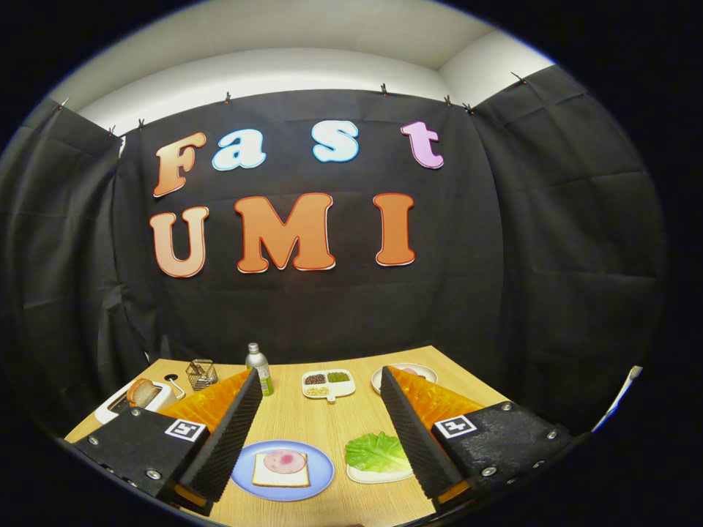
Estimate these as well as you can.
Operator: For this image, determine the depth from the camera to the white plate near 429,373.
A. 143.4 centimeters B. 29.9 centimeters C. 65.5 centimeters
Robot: C
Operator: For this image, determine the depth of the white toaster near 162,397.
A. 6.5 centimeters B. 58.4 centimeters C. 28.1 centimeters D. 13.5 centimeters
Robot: C
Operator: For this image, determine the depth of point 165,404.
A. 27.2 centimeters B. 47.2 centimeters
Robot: A
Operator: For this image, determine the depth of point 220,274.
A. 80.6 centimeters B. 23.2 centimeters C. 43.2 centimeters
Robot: A
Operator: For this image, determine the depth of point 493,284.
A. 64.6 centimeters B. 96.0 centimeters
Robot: B
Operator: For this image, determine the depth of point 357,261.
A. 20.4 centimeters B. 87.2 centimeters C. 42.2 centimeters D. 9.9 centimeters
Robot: B
